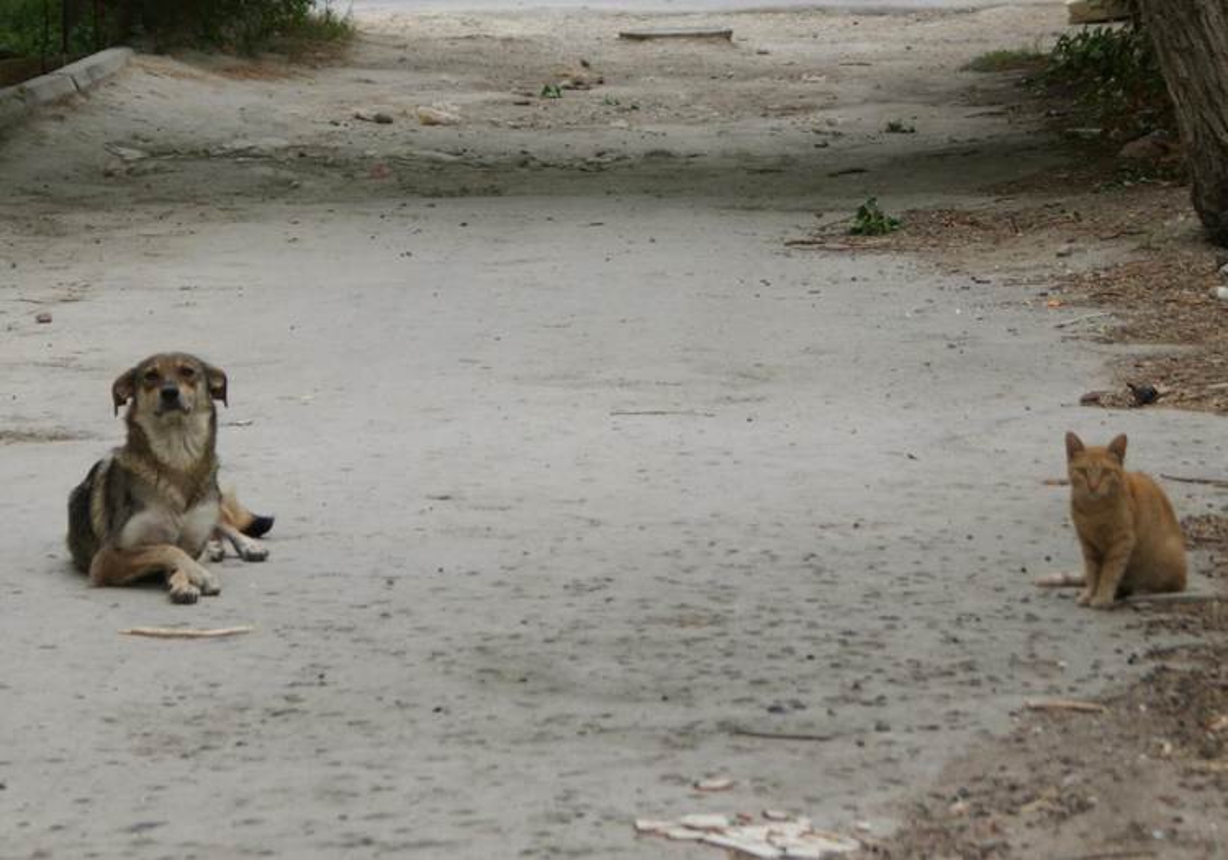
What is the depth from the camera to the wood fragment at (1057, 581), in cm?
1579.7
